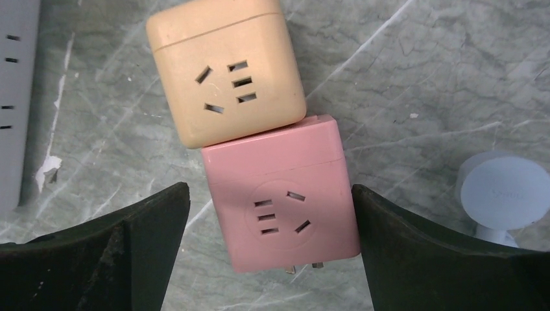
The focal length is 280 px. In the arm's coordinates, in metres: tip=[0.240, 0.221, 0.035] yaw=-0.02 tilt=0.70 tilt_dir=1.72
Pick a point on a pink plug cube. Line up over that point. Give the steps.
Pink plug cube: at (279, 194)
Spot straight below the gripper: (269, 189)
Offset right in the image ≈ 0.010 m
Offset up in the image ≈ 0.007 m
Image right, in the arm's axes = (cos(yaw), sin(yaw)) = (cos(-0.02), sin(-0.02)) = (1.000, -0.020)
Image up, in the arm's axes = (-sin(yaw), cos(yaw)) = (0.020, 1.000)
Move = offset right · image right + offset up · image up = 0.010 · (1.000, -0.020) + 0.007 · (0.020, 1.000) = (0.010, 0.007) m
Target = tip + move = (0.240, 0.221) + (0.010, 0.007) = (0.250, 0.228) m
Length of the move = √(0.010² + 0.007²) = 0.012 m
Lined up already (within 0.02 m)? 0.012 < 0.02, so yes
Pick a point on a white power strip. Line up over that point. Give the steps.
White power strip: at (12, 97)
Spot straight below the gripper: (269, 189)
Offset right in the image ≈ -0.162 m
Offset up in the image ≈ 0.050 m
Image right, in the arm's axes = (cos(yaw), sin(yaw)) = (cos(-0.02), sin(-0.02)) = (1.000, -0.020)
Image up, in the arm's axes = (-sin(yaw), cos(yaw)) = (0.020, 1.000)
Move = offset right · image right + offset up · image up = -0.162 · (1.000, -0.020) + 0.050 · (0.020, 1.000) = (-0.161, 0.053) m
Target = tip + move = (0.240, 0.221) + (-0.161, 0.053) = (0.079, 0.274) m
Length of the move = √((-0.161)² + 0.053²) = 0.169 m
Lined up already (within 0.02 m)? 0.169 ≥ 0.02, so no
